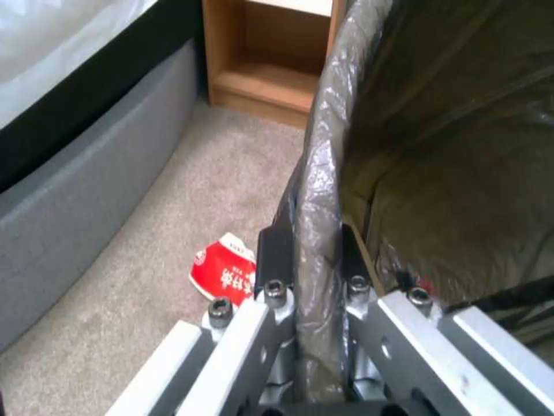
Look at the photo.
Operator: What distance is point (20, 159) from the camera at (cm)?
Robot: about 44.2 cm
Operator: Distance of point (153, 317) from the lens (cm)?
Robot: about 55.3 cm
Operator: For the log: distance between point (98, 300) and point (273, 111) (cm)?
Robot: about 65.4 cm
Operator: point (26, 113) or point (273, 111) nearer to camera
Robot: point (26, 113)
